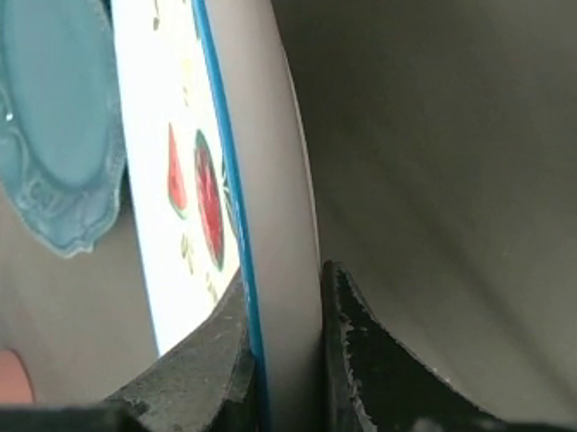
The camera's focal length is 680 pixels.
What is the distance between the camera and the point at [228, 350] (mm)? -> approximately 95 mm
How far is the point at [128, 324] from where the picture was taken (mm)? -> approximately 400 mm
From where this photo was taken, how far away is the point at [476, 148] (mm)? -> approximately 189 mm
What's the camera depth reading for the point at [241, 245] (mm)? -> approximately 97 mm
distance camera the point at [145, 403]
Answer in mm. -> approximately 77 mm
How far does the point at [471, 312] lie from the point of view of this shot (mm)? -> approximately 205 mm
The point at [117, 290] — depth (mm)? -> approximately 401 mm
